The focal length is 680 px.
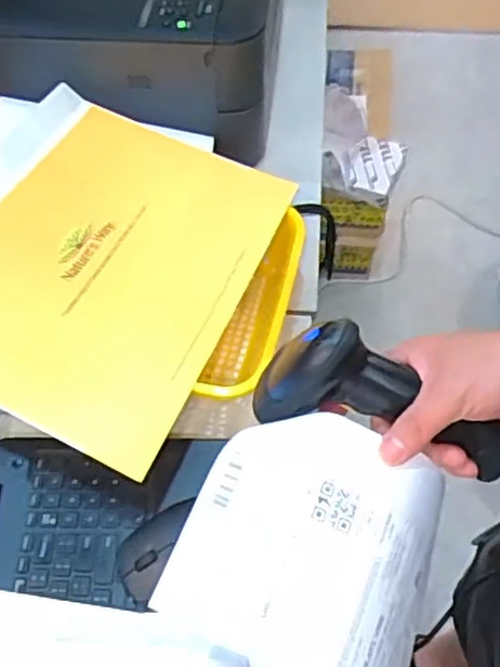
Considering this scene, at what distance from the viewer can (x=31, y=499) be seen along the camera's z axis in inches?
23.61

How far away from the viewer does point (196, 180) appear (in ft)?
2.23

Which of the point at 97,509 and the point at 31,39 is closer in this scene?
the point at 97,509

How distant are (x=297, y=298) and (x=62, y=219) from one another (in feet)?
0.82

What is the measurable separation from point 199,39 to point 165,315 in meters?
0.28

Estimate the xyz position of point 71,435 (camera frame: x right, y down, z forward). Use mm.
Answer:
(-140, 80, 534)

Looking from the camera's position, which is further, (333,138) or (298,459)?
(333,138)

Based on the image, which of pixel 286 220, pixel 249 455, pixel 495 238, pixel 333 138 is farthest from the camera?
pixel 495 238

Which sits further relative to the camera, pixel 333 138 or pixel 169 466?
pixel 333 138

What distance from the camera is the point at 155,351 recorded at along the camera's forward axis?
0.60 m

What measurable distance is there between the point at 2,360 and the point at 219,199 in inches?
10.49

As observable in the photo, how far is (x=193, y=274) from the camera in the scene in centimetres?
63.9

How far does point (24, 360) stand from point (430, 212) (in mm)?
1383

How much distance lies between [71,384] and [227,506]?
21.8 centimetres

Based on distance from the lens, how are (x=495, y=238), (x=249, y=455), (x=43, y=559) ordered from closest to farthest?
1. (x=249, y=455)
2. (x=43, y=559)
3. (x=495, y=238)

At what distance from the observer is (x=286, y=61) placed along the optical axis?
92.1cm

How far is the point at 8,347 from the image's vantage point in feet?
1.81

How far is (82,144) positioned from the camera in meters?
0.69

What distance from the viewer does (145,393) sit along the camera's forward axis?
569 mm

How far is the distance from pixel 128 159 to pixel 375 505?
1.421 ft

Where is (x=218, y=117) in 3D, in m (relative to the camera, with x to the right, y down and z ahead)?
(-0.035, -0.237, 0.744)

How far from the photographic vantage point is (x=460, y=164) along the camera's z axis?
1.81 meters

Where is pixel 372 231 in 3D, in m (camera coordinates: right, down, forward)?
(0.270, -0.226, 1.512)
